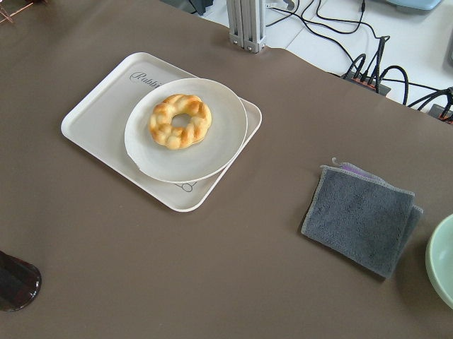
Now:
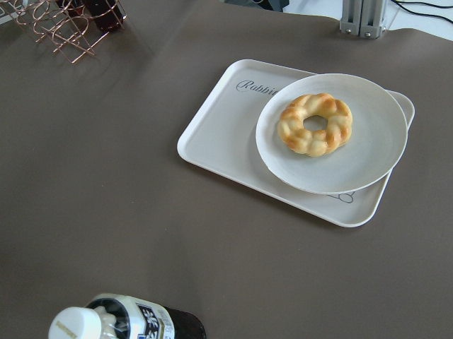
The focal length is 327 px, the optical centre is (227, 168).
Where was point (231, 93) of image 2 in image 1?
[124, 82]
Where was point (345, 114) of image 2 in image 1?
[203, 117]
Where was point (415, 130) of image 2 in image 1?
[259, 137]
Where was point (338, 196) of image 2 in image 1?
[182, 185]
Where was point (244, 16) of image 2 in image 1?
[156, 11]
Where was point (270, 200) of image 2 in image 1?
[128, 181]
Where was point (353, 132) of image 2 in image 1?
[209, 133]
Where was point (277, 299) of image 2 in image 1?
[108, 263]
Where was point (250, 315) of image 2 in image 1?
[84, 274]
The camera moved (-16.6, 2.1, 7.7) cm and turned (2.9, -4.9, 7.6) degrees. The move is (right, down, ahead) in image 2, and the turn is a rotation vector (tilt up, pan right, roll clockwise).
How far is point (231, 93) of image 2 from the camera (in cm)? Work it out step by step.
Match in image 1: (124, 82)
Lens distortion: small
With the camera's turn undone = (124, 82) rotated by (-2.9, 4.9, -7.6) degrees = (146, 113)
Parallax in x = 146 - 231 = -85 px
Pixels from centre = 146 - 227 = -81 px
Depth = (focal length * move right - pixels from centre * move ahead) / parallax = (327 * (-16.6) - (-81) * 7.7) / (-85) = (-5428.2 - (-623.7)) / (-85) = -4804.5 / (-85) = 56.5 cm
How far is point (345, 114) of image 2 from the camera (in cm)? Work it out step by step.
Match in image 1: (203, 117)
Lens distortion: small
With the camera's turn undone = (203, 117) rotated by (-2.9, 4.9, -7.6) degrees = (226, 136)
Parallax in x = 226 - 345 = -119 px
Pixels from centre = 226 - 227 = -1 px
Depth = (focal length * move right - pixels from centre * move ahead) / parallax = (327 * (-16.6) - (-1) * 7.7) / (-119) = (-5428.2 - (-7.7)) / (-119) = -5420.5 / (-119) = 45.6 cm
